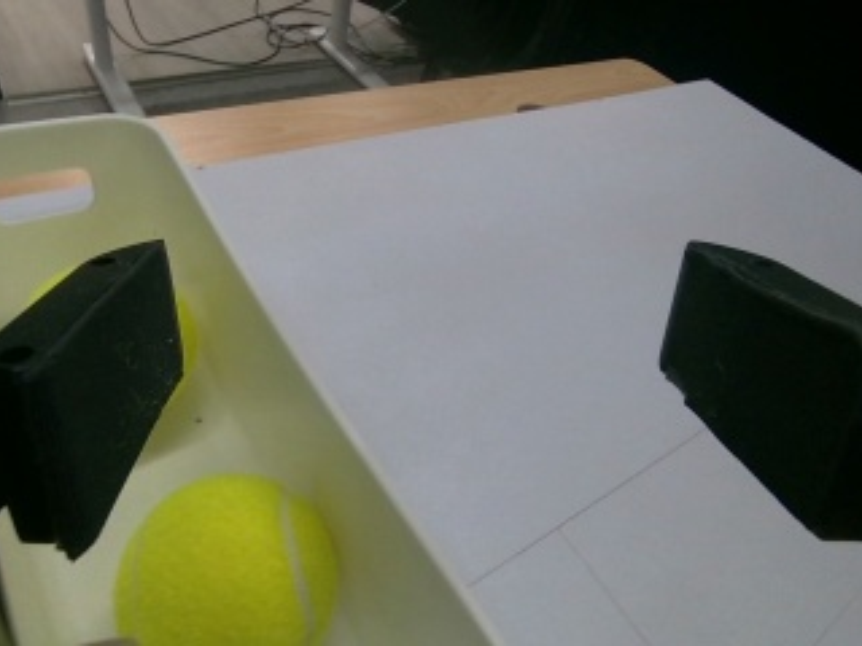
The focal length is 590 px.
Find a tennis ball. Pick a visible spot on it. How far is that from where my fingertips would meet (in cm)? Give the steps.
Where the fingertips would meet: at (411, 297), depth ≈ 10.8 cm
Tennis ball: at (227, 563), depth ≈ 16.4 cm
Forward = object depth − fingertip depth = 16.4 − 10.8 = 5.6 cm
Right of the fingertips ≈ -4.9 cm
Down from the fingertips ≈ 7.2 cm
Distance = √(forward² + right² + down²) = √(5.6² + (-4.9)² + 7.2²) = 10.4 cm
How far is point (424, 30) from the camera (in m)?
2.189
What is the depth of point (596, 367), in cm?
32.7
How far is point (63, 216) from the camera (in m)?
0.255
